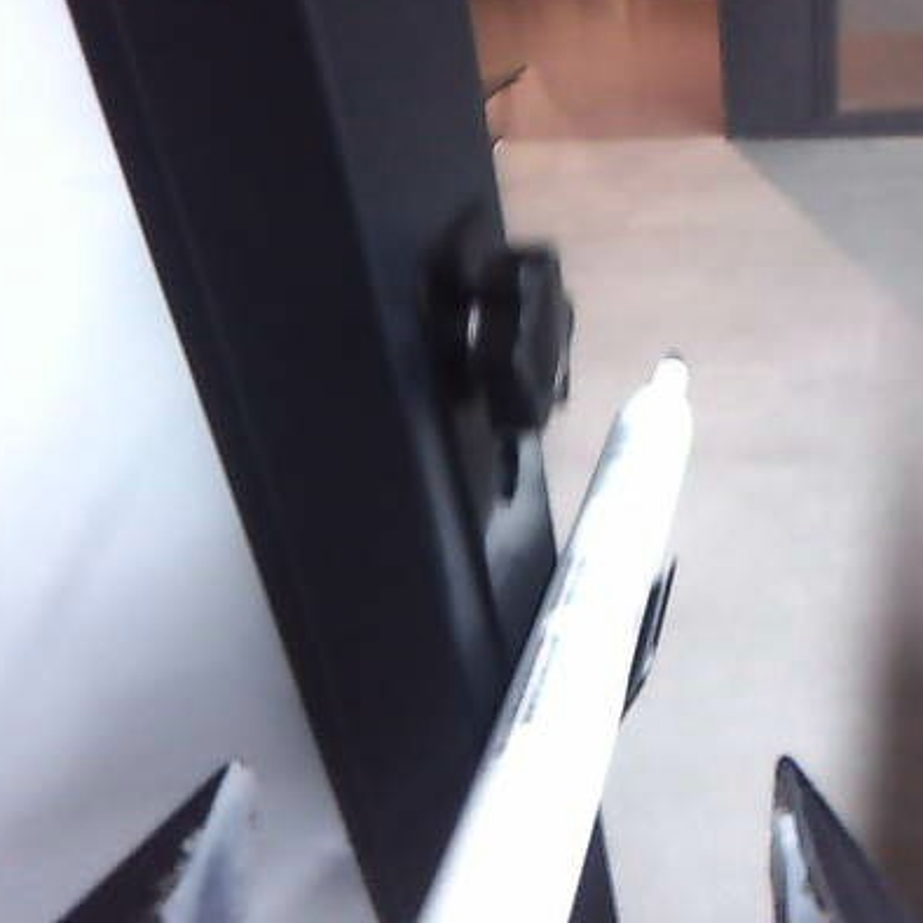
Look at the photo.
Operator: Would moving the gripper 1.6 cm in its pointing direction leave it still before the marker pen at (579, 668)? Answer yes or no.
Robot: yes
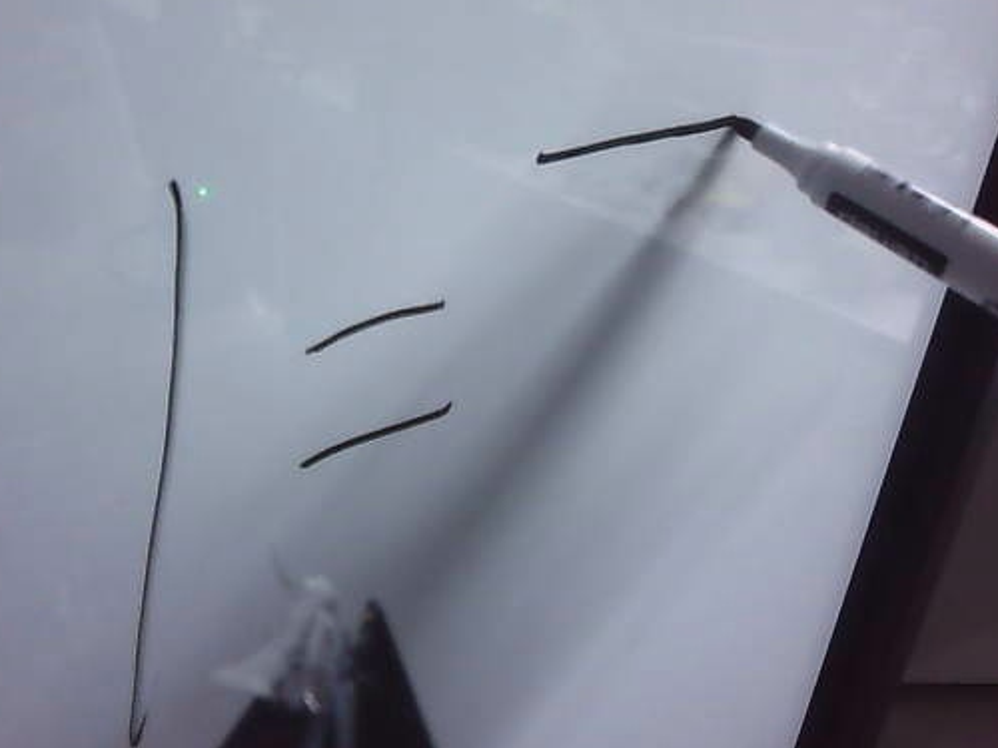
Operator: Would moving the gripper 10 cm in its pointing direction leave it still before the answer at (637, 142)? Answer yes or no.
Robot: yes
